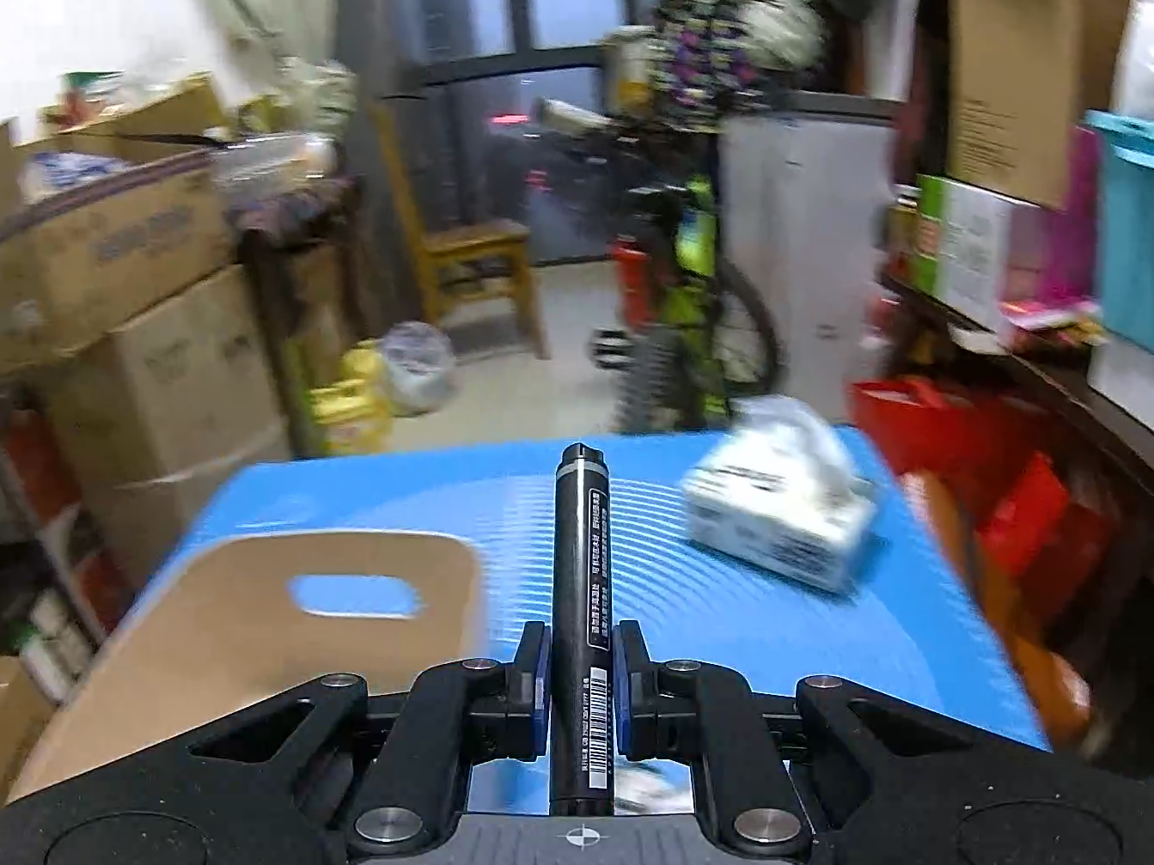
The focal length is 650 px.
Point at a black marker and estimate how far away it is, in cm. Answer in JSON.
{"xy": [582, 575], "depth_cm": 13.6}
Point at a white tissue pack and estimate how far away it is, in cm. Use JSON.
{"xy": [783, 514], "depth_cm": 42.6}
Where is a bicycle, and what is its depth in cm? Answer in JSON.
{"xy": [671, 300], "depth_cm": 101.4}
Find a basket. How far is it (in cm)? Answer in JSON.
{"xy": [242, 643], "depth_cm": 36.2}
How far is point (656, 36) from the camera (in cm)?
171.8
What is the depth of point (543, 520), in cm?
53.6
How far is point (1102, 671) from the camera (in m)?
0.578
